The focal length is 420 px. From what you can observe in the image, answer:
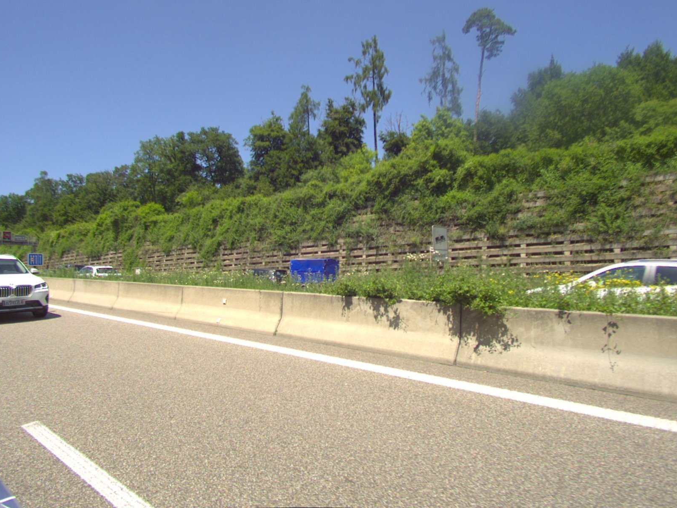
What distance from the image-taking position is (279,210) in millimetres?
41485

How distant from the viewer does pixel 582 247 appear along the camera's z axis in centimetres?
2553

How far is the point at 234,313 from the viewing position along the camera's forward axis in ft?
28.9

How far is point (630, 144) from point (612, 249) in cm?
607

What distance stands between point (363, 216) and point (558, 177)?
572 inches

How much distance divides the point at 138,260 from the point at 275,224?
90.0 ft

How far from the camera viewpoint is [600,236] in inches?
987

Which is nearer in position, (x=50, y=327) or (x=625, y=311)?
(x=625, y=311)

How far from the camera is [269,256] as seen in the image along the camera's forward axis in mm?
41470

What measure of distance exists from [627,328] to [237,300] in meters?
6.63

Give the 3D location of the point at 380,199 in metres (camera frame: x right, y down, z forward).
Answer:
(3.34, -4.28, 34.57)

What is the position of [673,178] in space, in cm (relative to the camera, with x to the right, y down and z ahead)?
(1791, -395, 2406)

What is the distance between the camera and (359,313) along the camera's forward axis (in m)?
6.90

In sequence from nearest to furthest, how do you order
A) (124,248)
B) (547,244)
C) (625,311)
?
(625,311)
(547,244)
(124,248)

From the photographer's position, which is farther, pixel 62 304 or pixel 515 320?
pixel 62 304

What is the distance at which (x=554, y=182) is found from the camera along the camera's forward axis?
90.4 ft

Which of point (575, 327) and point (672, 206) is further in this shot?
point (672, 206)

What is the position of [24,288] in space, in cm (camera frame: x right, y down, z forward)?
(-876, 92, 1115)

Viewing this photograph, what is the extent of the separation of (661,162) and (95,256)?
2792 inches

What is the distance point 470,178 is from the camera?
3111 cm

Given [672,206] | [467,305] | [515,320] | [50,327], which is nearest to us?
[515,320]

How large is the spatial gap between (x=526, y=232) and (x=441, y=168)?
823 cm

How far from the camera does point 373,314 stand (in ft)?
22.3
